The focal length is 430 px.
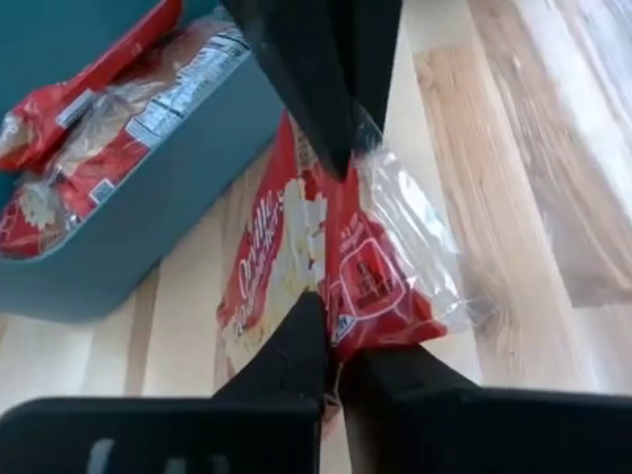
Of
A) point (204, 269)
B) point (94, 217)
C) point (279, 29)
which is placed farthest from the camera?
point (204, 269)

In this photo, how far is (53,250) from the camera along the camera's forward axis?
0.636 feet

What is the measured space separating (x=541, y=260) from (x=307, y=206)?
15.2 cm

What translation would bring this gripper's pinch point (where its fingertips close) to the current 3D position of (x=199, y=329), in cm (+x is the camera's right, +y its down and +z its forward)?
(-6.8, 3.4, 13.0)

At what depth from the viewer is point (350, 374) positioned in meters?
0.078

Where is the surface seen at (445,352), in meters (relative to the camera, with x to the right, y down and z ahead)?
(0.059, 0.053, 0.202)

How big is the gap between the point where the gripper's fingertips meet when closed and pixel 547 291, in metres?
0.142

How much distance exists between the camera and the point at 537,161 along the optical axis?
243 millimetres

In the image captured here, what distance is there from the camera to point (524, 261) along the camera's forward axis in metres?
0.216

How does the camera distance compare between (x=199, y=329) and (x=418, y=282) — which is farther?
(x=199, y=329)

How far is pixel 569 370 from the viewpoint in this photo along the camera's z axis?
186 mm

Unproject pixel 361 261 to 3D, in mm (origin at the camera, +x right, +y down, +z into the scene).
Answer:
(9, 5, 87)

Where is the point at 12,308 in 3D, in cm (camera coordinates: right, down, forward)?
(-16.4, 3.9, 21.5)

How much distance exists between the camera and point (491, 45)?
11.73 inches

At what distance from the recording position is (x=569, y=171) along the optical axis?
235mm

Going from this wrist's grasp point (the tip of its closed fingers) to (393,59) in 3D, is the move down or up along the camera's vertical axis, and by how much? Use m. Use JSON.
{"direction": "up", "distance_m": 0.055}

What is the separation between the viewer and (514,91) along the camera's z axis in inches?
10.70

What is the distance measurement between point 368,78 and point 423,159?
183 millimetres

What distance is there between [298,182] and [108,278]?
171 mm

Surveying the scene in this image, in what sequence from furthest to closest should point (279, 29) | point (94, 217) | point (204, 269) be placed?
point (204, 269) → point (94, 217) → point (279, 29)

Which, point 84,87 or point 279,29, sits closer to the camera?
point 279,29

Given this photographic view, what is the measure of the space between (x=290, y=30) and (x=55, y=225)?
21.1 centimetres

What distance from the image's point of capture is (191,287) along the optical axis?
0.256 m

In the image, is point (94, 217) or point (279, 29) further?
point (94, 217)

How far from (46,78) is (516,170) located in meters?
0.328

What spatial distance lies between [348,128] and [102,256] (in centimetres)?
18.4

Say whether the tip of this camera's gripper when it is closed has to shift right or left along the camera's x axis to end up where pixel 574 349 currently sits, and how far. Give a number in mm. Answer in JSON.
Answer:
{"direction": "right", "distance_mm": 109}
